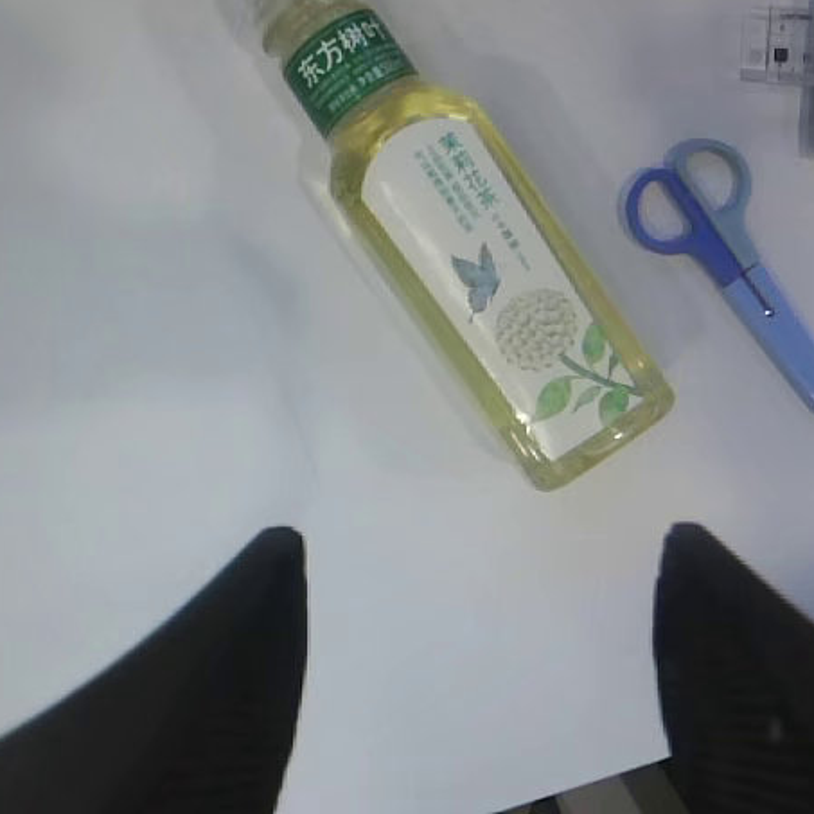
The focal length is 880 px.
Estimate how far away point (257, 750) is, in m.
0.097
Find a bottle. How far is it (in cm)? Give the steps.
Position in the image: (430, 184)
Endpoints: (372, 256), (516, 157)
Apparent size = sqrt((516 - 372)**2 + (256 - 157)**2) = 175 px
Actual size ~ 5.8 cm
Depth = focal length * actual size / apparent size = 880 * 5.8 / 175 = 29.2 cm
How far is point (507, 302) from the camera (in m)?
0.286
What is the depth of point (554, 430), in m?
0.287
